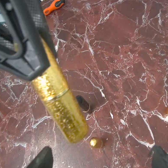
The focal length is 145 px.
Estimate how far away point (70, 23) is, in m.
0.474
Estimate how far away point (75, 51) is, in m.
0.423
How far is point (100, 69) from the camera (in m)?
0.386
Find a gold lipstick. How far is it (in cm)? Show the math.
Pixel: (60, 104)
Edges: (40, 99), (68, 85)
Size in pixels = √((68 − 40)² + (99 − 85)²) = 31 px
True size ≈ 1.8 cm
Distance from the camera = focal length × true size / size in pixels = 145 × 1.8 / 31 = 8.4 cm
